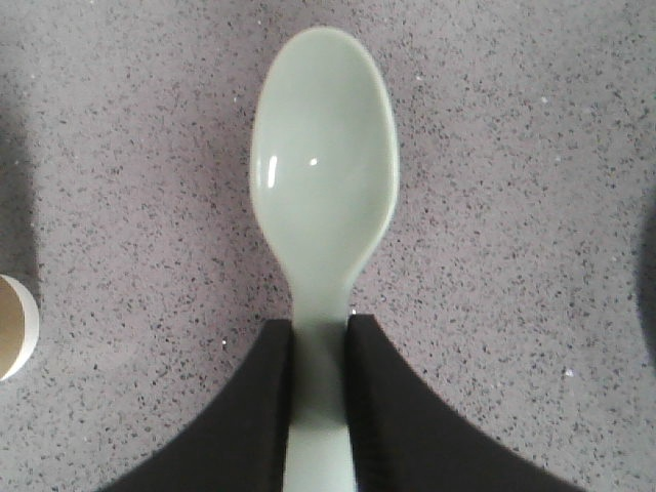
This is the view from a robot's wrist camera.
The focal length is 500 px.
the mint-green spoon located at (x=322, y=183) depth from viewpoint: 4.7 in.
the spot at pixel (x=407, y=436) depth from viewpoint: 2.8 in.
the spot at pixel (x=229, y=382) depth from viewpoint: 3.4 in.
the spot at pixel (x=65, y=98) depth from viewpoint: 11.4 in.
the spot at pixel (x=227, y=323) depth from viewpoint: 10.5 in.
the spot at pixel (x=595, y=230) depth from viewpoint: 10.5 in.
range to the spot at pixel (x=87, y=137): 11.2 in.
